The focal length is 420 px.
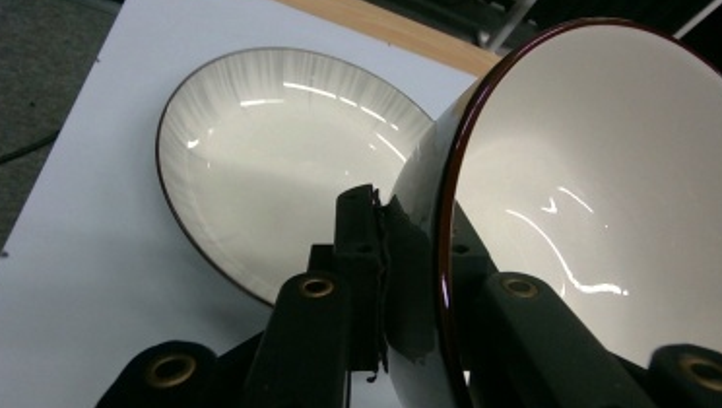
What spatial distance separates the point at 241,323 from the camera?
0.189 meters

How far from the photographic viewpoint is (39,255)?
6.64 inches

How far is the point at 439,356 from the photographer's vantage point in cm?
7.0

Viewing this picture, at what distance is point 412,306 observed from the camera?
78 millimetres

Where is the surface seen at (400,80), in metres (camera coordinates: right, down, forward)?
(0.032, -0.101, 0.346)

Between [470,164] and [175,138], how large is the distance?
0.138 m

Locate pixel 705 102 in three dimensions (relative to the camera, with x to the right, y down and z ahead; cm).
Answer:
(10.9, -3.2, 13.4)

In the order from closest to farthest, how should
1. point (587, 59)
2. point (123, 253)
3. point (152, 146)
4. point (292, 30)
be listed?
1. point (587, 59)
2. point (123, 253)
3. point (152, 146)
4. point (292, 30)

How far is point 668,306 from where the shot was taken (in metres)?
0.159

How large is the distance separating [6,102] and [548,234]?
104.3cm

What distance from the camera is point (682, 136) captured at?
5.81 inches

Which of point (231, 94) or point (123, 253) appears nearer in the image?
point (123, 253)

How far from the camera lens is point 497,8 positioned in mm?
1953

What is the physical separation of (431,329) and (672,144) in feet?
0.438

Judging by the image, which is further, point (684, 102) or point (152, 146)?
point (152, 146)

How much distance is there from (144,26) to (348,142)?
0.148 m

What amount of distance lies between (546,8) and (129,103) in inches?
85.56

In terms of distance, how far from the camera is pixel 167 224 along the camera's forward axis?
19.9 centimetres

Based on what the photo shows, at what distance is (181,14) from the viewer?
281 millimetres

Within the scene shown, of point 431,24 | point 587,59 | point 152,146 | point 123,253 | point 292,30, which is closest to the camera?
point 587,59

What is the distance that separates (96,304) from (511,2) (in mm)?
2151

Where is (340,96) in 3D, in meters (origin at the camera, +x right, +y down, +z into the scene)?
(-0.013, -0.070, 0.275)

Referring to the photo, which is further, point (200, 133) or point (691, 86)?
point (200, 133)
